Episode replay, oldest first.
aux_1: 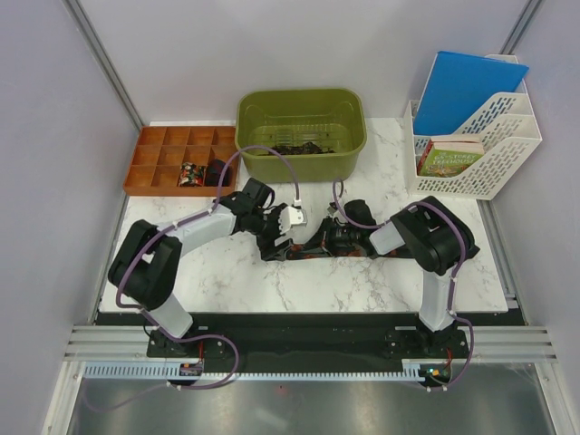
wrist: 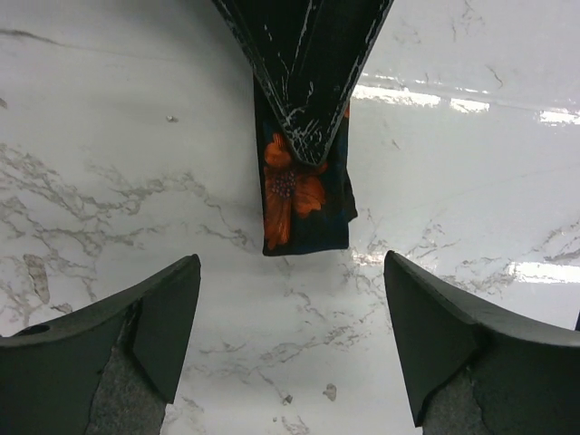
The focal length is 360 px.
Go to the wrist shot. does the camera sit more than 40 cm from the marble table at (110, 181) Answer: Nope.
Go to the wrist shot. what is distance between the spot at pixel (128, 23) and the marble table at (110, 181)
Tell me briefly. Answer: 7.4 cm
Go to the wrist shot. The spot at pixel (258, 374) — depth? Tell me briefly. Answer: 19.7 cm from the camera.
